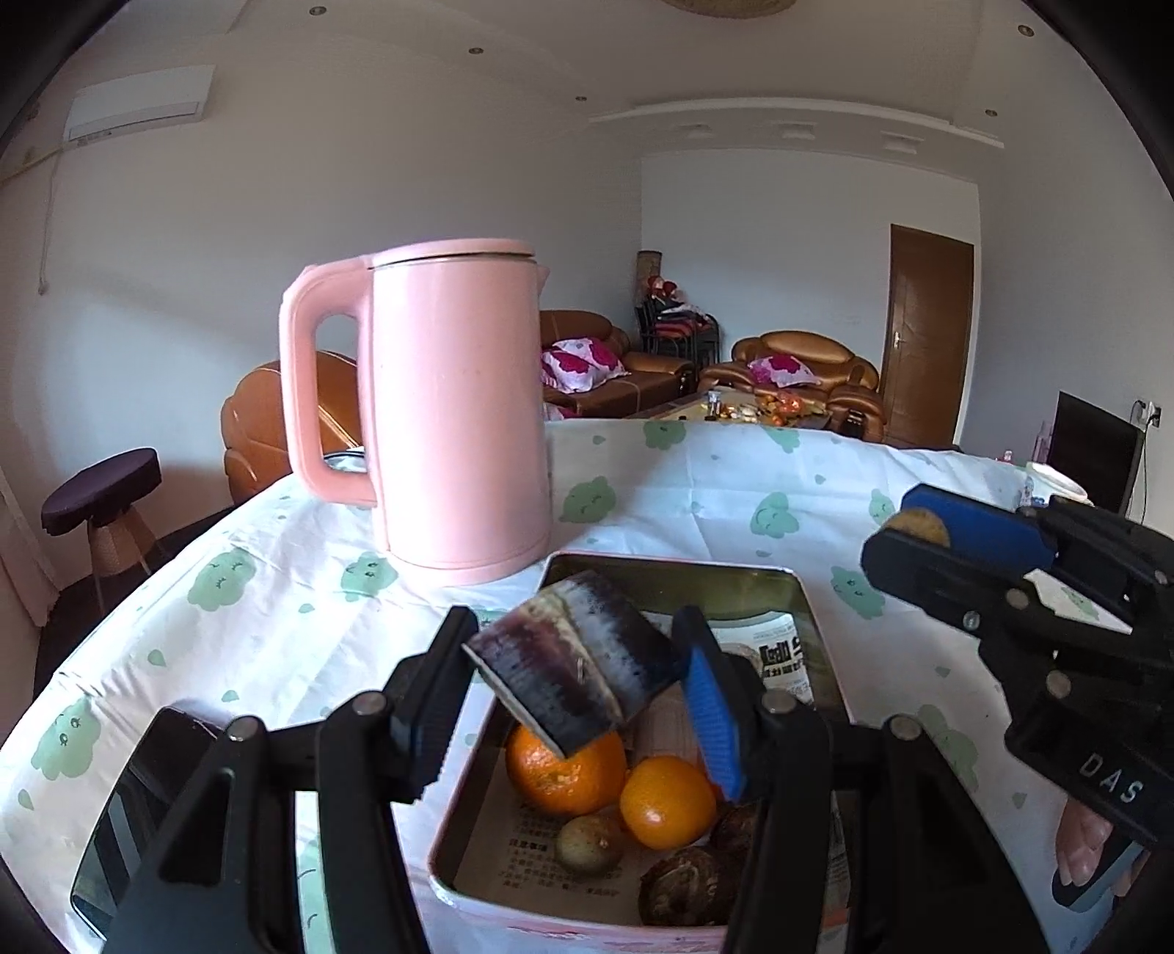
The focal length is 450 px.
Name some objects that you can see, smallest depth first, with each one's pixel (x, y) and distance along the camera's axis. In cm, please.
small brown round fruit: [924, 524], 10.3 cm
small brown round fruit: [731, 836], 12.3 cm
small brown round fruit: [586, 845], 12.3 cm
pink electric kettle: [455, 484], 28.4 cm
brown leather sofa: [256, 456], 137.2 cm
brown wooden door: [925, 357], 305.5 cm
brown leather sofa: [848, 385], 307.6 cm
brown leather sofa: [652, 380], 311.9 cm

